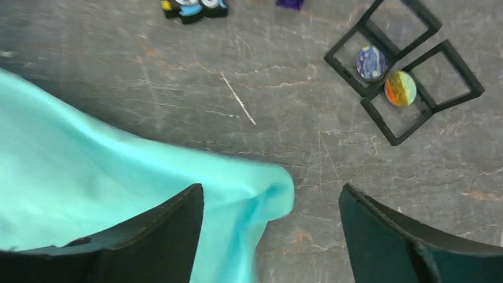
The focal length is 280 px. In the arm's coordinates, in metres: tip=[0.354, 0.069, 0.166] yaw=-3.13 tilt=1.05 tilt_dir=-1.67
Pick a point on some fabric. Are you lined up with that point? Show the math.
Fabric: at (56, 194)
Spot straight below the gripper: (246, 194)
Error right in the picture ≈ -0.182 m
Error up in the picture ≈ -0.001 m
Picture right, in the arm's axes = (cos(yaw), sin(yaw)) = (cos(-3.13), sin(-3.13)) = (-1.000, -0.012)
Picture up, in the arm's axes = (-sin(yaw), cos(yaw)) = (0.012, -1.000)
Move = error right · picture right + error up · picture up = -0.182 · (-1.000, -0.012) + (-0.001) · (0.012, -1.000) = (0.182, 0.003) m
Goal = tip + move = (0.354, 0.069) + (0.182, 0.003) = (0.536, 0.072) m
Distance to move = √(0.182² + 0.003²) = 0.182 m
Lined up (within 0.02 m)? 0.182 ≥ 0.02, so no
